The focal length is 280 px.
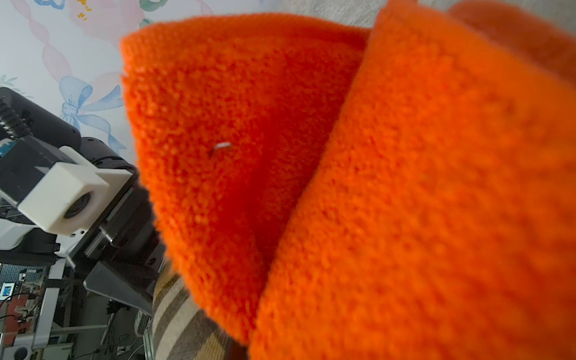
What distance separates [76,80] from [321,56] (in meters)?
0.746

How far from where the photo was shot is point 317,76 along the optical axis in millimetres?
70

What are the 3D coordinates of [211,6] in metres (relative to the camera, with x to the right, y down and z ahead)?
(-0.205, -0.428, 0.684)

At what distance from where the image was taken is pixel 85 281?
20.0 centimetres

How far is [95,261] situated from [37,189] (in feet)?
0.308

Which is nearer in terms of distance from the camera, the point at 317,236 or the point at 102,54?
the point at 317,236

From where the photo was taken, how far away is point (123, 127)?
69.0cm

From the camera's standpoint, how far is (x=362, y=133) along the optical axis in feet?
0.201

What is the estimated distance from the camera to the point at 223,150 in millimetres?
63

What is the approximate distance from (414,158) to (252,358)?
0.052 m

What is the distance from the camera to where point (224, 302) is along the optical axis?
64 mm

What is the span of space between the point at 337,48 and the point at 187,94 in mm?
40

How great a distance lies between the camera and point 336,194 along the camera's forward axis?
0.062m

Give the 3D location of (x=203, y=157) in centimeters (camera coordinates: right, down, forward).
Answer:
(-1.9, -0.5, 6.1)

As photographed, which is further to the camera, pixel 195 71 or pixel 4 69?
pixel 4 69

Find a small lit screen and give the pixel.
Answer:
(7, 289)

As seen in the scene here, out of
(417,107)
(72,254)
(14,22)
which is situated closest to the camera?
(417,107)

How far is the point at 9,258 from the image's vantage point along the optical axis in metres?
0.406
